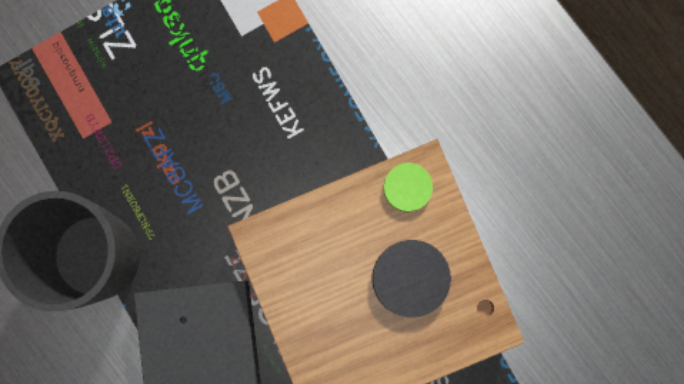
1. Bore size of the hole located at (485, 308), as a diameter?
11 mm
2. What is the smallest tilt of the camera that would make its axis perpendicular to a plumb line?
83 degrees
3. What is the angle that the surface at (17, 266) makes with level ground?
88 degrees
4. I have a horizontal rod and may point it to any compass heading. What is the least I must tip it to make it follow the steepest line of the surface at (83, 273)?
0 degrees
